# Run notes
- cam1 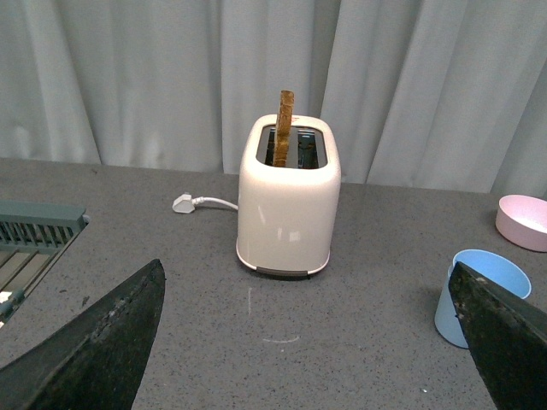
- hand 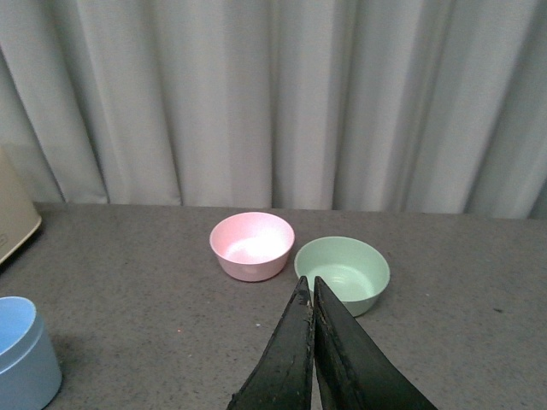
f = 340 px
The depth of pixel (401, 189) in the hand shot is 0.646 m.
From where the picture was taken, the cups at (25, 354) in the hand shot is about 0.289 m away.
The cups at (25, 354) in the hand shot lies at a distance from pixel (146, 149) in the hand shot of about 0.369 m.
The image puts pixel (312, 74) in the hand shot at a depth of 0.515 m.
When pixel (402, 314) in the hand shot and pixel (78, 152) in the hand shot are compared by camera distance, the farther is pixel (78, 152) in the hand shot.
